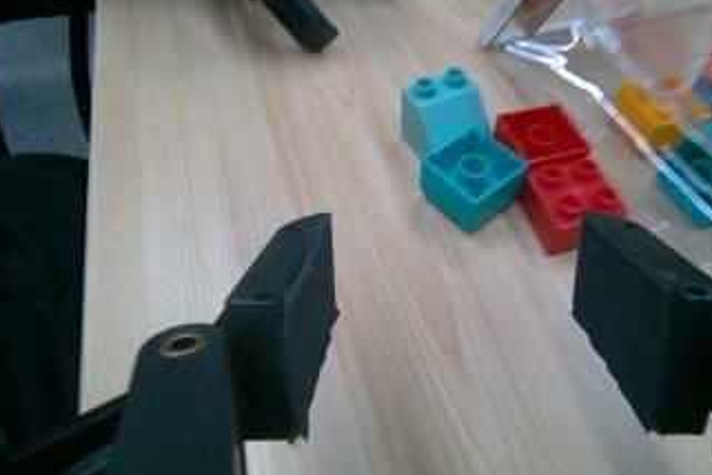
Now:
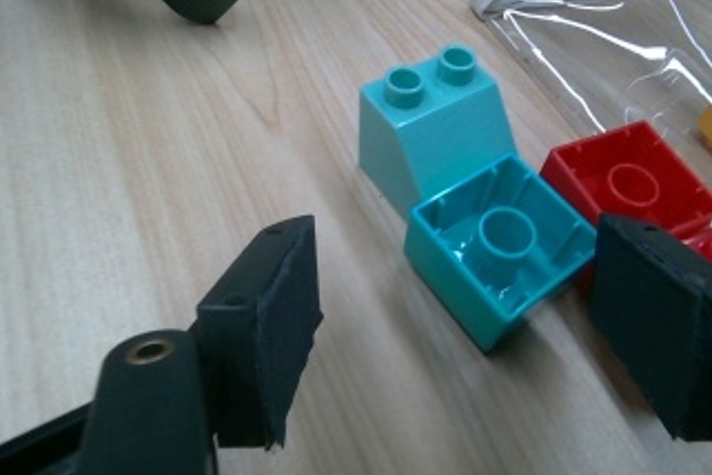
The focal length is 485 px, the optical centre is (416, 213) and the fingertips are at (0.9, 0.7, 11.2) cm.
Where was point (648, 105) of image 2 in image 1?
[581, 106]
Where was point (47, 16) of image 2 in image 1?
[230, 49]
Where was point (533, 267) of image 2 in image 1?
[487, 181]
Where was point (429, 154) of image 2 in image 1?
[437, 123]
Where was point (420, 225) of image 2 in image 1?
[427, 166]
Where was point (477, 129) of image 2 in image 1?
[465, 110]
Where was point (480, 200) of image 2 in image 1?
[460, 151]
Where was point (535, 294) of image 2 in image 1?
[488, 191]
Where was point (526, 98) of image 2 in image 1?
[503, 97]
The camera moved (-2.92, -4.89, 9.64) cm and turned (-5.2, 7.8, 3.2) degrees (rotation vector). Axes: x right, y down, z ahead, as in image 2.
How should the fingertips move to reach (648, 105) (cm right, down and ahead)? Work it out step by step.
Match in image 1: (581, 106)
Lens distortion: small
With the camera's turn undone = (581, 106) rotated by (5.2, -7.8, -3.2) degrees = (506, 56)
Disparity in x = 506 - 648 = -142 px
Pixels from centre = 506 - 416 = 90 px
Depth = (focal length * move right - pixels from centre * move ahead) / disparity = (485 * (-2.92) - 90 * 9.64) / (-142) = (-1416.2 - 867.6) / (-142) = -2283.8 / (-142) = 16.1 cm
Right of the camera = (x - centre x) * depth / focal length = (648 - 416) * 16.1 / 485 = 7.7 cm
Down from the camera = (y - centre y) * depth / focal length = (105 - 213) * 16.1 / 485 = -3.6 cm
Offset = (right, down, depth) - fingertips = (7.7, -3.6, 16.1) - (0.9, 0.7, 11.2) = (6.8, -4.3, 4.9) cm
If I closed now, would that point be between the fingertips? no
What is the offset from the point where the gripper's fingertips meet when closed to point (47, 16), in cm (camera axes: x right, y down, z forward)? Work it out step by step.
Match in image 1: (230, 49)
Lens distortion: small
With the camera's turn undone = (230, 49) rotated by (5.2, -7.8, -3.2) degrees = (129, -1)
Disparity in x = 129 - 47 = 82 px
Pixels from centre = 129 - 416 = -287 px
Depth = (focal length * move right - pixels from centre * move ahead) / disparity = (485 * (-2.92) - (-287) * 9.64) / 82 = (-1416.2 - (-2766.68)) / 82 = 1350.48 / 82 = 16.5 cm
Right of the camera ~ -12.7 cm
Down from the camera ~ -6.8 cm
Offset = (right, down, depth) - fingertips = (-12.7, -6.8, 16.5) - (0.9, 0.7, 11.2) = (-13.6, -7.5, 5.3) cm
If I closed now, would that point be between the fingertips? no
